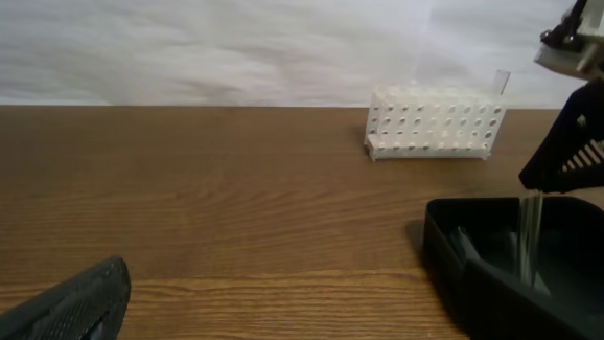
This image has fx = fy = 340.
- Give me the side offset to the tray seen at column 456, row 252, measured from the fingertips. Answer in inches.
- 5.0 in to the right
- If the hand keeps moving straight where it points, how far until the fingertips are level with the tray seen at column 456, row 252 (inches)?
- 6.0 in
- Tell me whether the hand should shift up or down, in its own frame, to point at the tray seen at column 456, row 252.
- down
